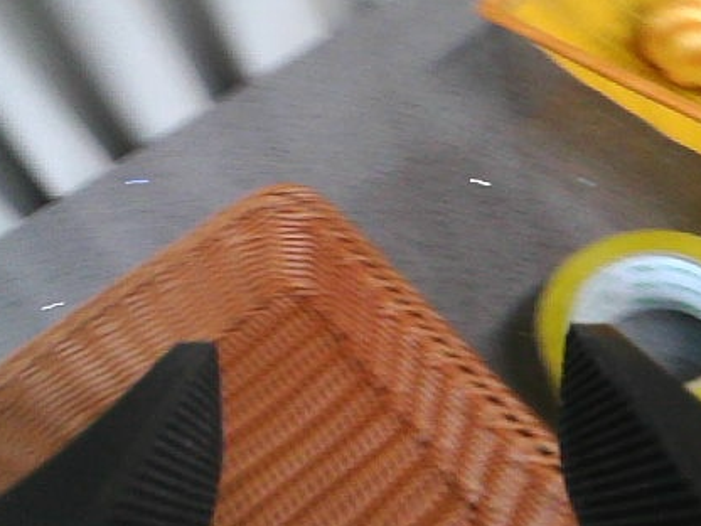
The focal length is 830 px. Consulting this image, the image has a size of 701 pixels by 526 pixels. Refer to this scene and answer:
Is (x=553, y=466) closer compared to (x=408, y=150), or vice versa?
(x=553, y=466)

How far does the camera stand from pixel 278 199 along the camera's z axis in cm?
49.3

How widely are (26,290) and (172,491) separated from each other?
562 millimetres

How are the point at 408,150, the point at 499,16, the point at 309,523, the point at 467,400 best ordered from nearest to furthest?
the point at 467,400, the point at 309,523, the point at 499,16, the point at 408,150

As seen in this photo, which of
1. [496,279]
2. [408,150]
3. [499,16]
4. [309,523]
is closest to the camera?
[309,523]

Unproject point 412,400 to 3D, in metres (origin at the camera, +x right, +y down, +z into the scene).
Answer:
(0.032, 0.069, 0.431)

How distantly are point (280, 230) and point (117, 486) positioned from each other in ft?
1.38

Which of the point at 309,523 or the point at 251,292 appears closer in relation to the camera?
the point at 309,523

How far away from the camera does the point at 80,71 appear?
2.092 ft

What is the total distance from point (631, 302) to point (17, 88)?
44.4 centimetres

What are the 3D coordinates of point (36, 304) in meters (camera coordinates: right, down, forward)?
(-0.216, 0.027, 0.602)

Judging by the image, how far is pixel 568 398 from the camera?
11.2cm

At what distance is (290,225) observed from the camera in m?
0.49

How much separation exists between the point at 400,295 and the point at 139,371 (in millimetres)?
176

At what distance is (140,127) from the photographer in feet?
2.23

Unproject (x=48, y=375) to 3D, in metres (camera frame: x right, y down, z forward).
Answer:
(-0.166, 0.060, 0.485)

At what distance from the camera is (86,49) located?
2.045ft

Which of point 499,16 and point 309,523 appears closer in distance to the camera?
point 309,523

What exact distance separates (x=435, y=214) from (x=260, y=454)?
7.37 inches

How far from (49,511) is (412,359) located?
34.8 centimetres

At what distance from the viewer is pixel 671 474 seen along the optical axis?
7.9 cm

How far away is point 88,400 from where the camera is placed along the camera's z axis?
1.649 ft

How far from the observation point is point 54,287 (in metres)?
0.61
